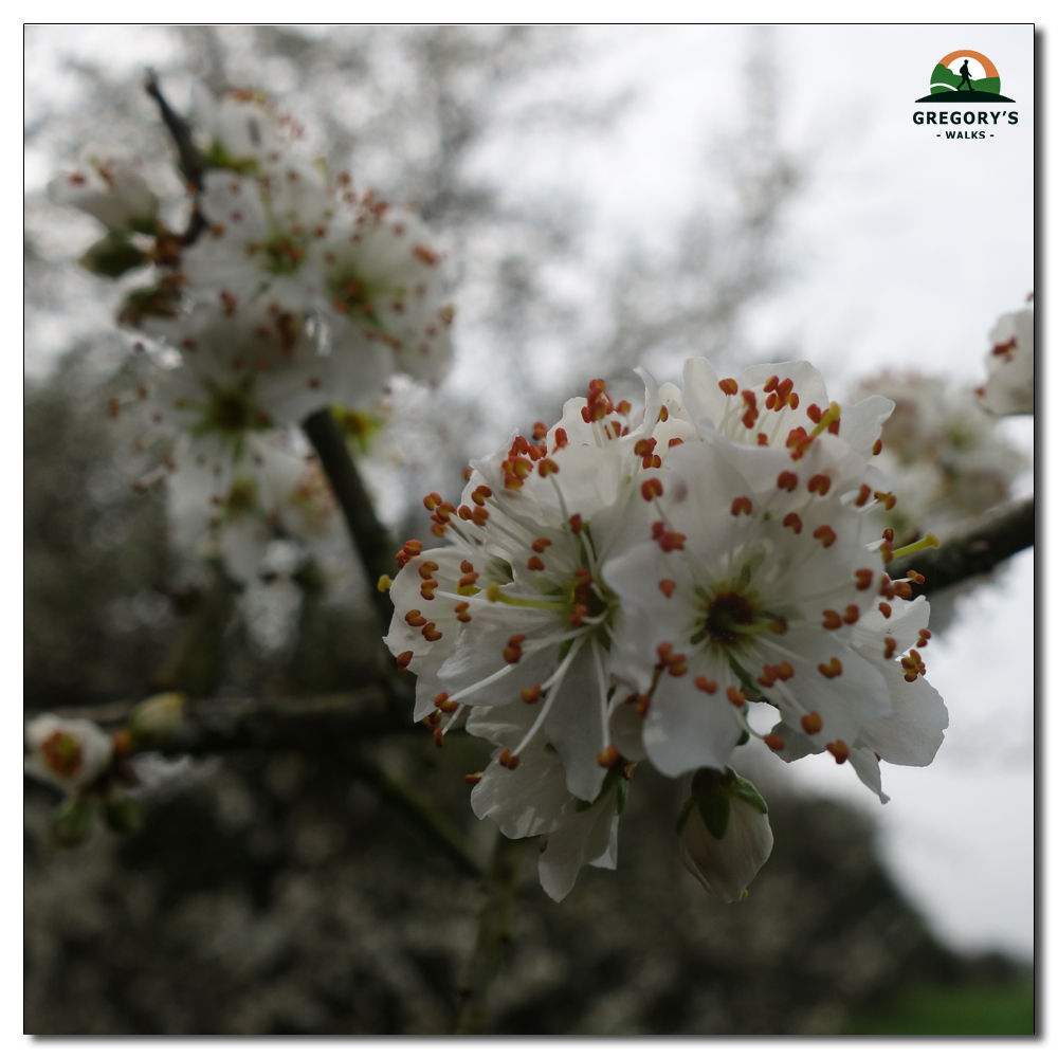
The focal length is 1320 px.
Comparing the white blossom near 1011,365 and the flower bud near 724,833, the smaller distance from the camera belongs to the flower bud.
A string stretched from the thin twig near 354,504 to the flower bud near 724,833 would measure 6.7 cm.
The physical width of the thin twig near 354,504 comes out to 0.4 cm.
